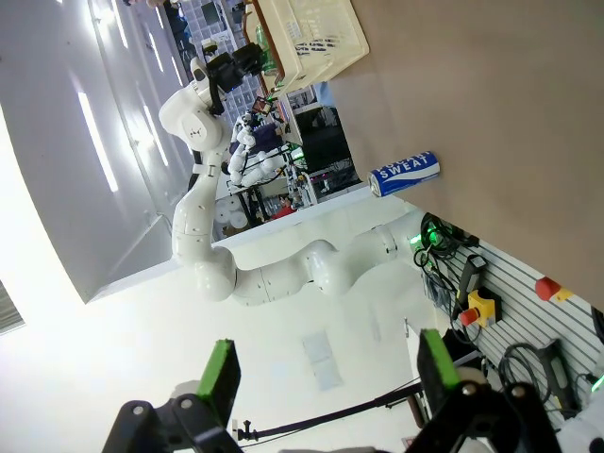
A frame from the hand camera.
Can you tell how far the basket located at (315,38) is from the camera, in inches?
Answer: Close to 25.0 in.
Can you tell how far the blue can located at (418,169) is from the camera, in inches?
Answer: Close to 23.5 in.
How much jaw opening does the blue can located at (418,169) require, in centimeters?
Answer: 4.9 cm
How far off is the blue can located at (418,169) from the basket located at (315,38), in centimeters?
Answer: 35.0 cm
